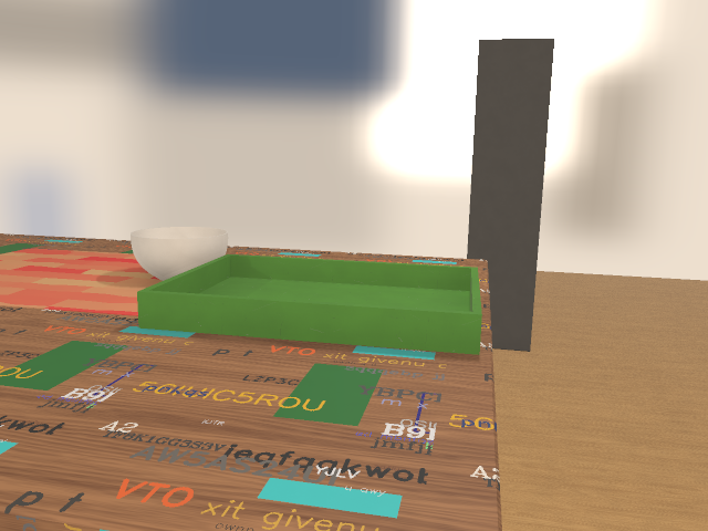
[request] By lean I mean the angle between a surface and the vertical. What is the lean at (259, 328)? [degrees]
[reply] 0°
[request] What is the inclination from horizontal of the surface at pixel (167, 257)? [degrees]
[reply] 76°
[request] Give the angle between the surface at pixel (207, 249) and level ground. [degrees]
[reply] 83°
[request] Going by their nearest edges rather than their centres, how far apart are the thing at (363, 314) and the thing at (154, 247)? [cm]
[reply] 0.7 centimeters
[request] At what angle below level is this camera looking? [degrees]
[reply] 11°
